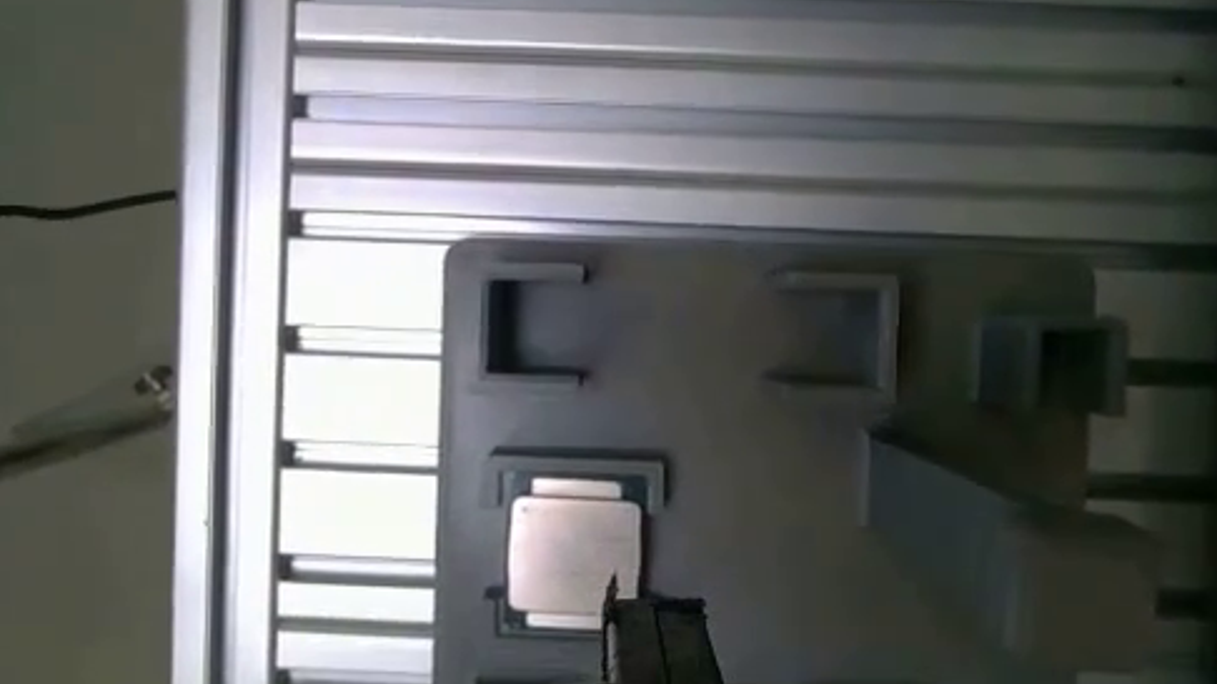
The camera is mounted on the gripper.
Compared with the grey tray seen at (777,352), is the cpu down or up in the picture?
down
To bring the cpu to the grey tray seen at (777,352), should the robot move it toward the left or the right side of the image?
right
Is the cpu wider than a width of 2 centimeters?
Yes.
